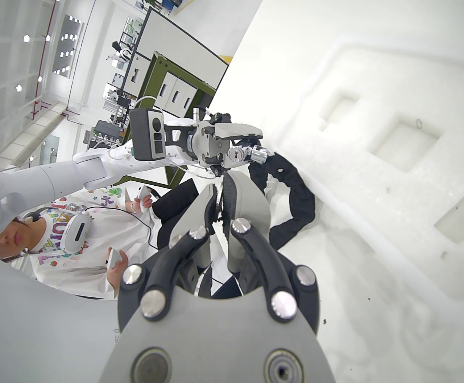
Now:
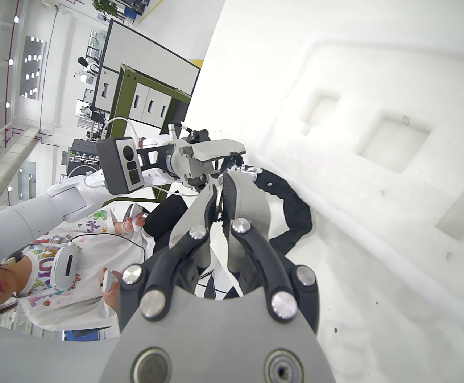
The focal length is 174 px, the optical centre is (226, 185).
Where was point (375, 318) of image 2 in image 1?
[365, 315]
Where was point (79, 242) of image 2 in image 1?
[92, 213]
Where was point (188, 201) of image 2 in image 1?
[200, 184]
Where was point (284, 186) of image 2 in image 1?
[293, 174]
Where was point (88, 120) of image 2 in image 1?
[113, 104]
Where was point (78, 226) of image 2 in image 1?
[94, 199]
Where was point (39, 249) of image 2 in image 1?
[55, 213]
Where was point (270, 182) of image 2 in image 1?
[281, 168]
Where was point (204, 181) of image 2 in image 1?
[220, 160]
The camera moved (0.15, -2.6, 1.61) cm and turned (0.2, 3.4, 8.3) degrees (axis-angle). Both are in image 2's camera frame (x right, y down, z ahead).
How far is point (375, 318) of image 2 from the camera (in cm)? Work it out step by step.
Same point in image 1: (365, 315)
Lens distortion: too large to triangulate
Depth by eye ≈ 18.2 cm
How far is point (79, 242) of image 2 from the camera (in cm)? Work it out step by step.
Same point in image 1: (92, 213)
Lens distortion: too large to triangulate
Depth by eye ≈ 70.4 cm
